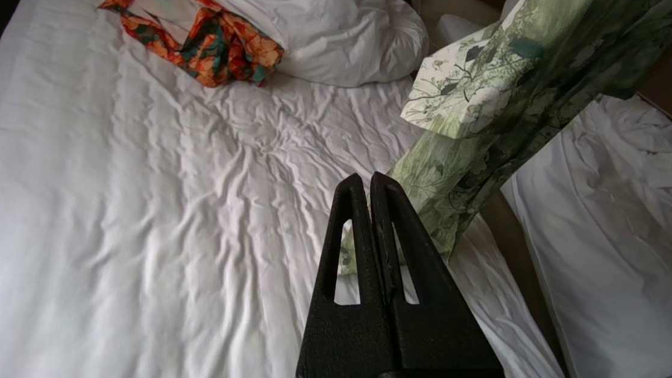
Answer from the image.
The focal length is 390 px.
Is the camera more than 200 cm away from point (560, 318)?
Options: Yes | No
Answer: No
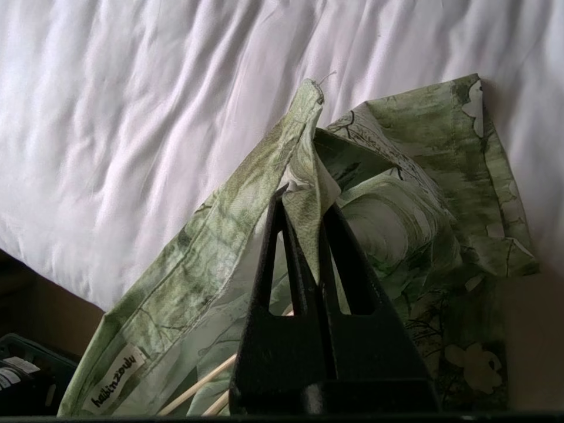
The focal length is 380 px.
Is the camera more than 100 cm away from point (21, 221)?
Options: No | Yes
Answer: No
